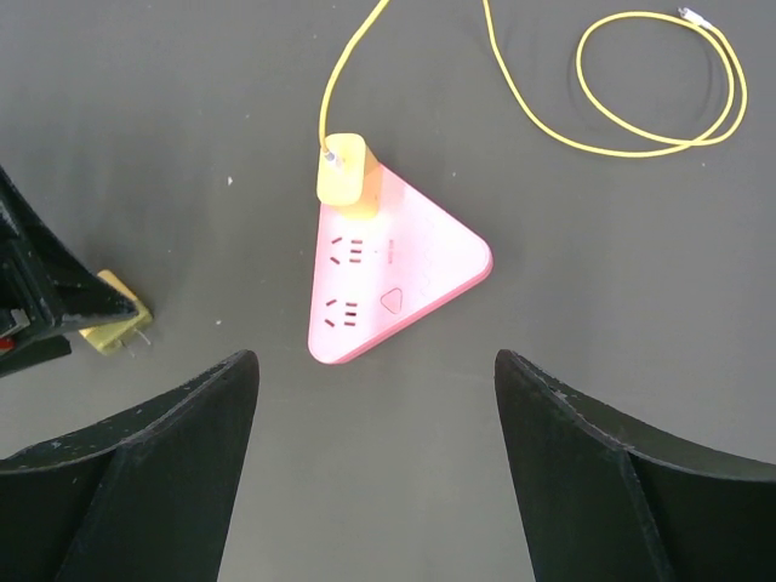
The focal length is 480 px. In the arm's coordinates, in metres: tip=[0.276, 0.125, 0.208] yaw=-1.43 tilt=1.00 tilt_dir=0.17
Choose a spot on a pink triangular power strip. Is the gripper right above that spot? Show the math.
Pink triangular power strip: pixel (392, 267)
Going straight down, the gripper lands at: (393, 357)
Gap right in the picture ≈ 0.000 m
Gap up in the picture ≈ 0.059 m
Picture right, in the arm's axes = (cos(yaw), sin(yaw)) = (cos(-1.43), sin(-1.43)) = (0.140, -0.990)
Picture up, in the arm's axes = (-sin(yaw), cos(yaw)) = (0.990, 0.140)
Move = gap right × picture right + gap up × picture up = 0.000 × (0.140, -0.990) + 0.059 × (0.990, 0.140) = (0.058, 0.008) m
New position = tip + move = (0.276, 0.125) + (0.058, 0.008) = (0.334, 0.133) m
Length of the move = √(0.058² + 0.008²) = 0.059 m
Lined up (within 0.02 m)? 0.059 ≥ 0.02, so no
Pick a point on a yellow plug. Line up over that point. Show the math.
Yellow plug: pixel (348, 178)
Going straight down, the gripper lands at: (393, 357)
Gap right in the picture ≈ -0.024 m
Gap up in the picture ≈ 0.102 m
Picture right, in the arm's axes = (cos(yaw), sin(yaw)) = (cos(-1.43), sin(-1.43)) = (0.140, -0.990)
Picture up, in the arm's axes = (-sin(yaw), cos(yaw)) = (0.990, 0.140)
Move = gap right × picture right + gap up × picture up = -0.024 × (0.140, -0.990) + 0.102 × (0.990, 0.140) = (0.098, 0.038) m
New position = tip + move = (0.276, 0.125) + (0.098, 0.038) = (0.374, 0.163) m
Length of the move = √(0.098² + 0.038²) = 0.105 m
Lined up already (within 0.02 m)? 0.105 ≥ 0.02, so no
